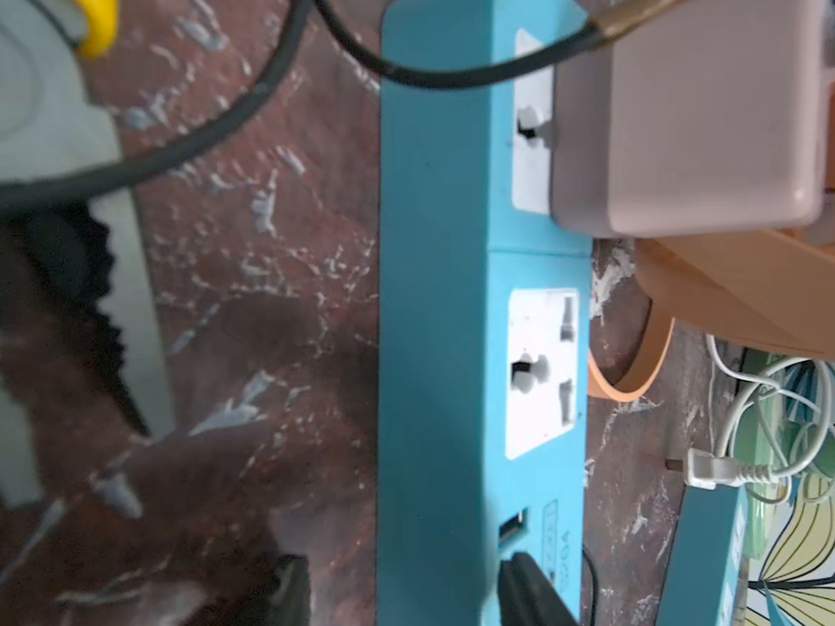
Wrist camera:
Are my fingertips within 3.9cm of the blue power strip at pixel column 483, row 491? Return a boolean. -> true
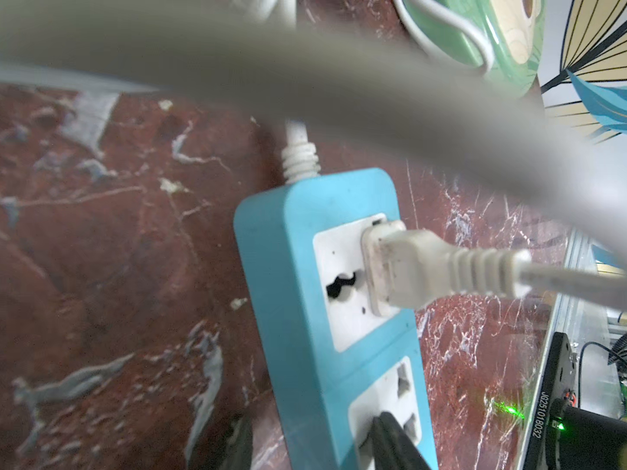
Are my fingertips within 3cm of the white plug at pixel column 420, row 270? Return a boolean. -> false
